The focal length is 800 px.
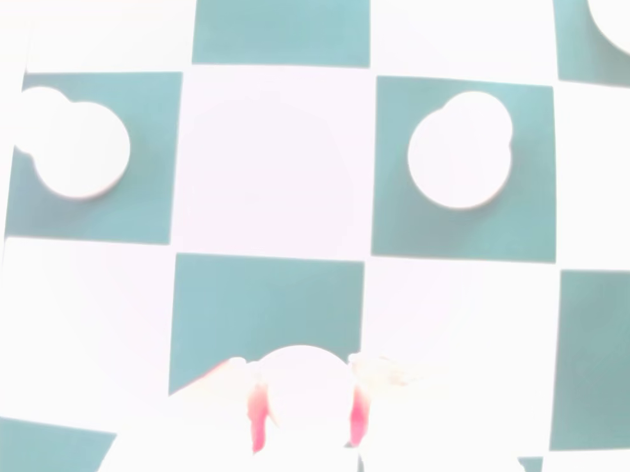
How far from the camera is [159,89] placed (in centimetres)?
15.8

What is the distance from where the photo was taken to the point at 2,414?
0.151 metres

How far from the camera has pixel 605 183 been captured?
0.149 meters

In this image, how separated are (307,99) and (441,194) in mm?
32

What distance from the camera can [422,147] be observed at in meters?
0.146

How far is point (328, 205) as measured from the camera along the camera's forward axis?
152 mm

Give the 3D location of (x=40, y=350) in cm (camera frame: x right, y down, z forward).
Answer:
(-5.6, 2.4, 15.2)

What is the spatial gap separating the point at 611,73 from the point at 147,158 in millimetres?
98

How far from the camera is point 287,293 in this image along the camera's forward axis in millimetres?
151

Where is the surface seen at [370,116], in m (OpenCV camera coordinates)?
(0.011, -0.023, 0.154)

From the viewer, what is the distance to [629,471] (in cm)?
14.2

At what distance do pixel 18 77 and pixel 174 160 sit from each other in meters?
0.042

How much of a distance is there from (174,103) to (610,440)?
0.112m

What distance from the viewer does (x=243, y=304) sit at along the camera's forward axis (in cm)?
15.1

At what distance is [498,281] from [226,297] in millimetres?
52

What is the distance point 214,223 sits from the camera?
153 mm

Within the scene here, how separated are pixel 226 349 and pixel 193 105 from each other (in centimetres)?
4.9

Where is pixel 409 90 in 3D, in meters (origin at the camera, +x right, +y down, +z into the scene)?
(0.019, -0.029, 0.154)
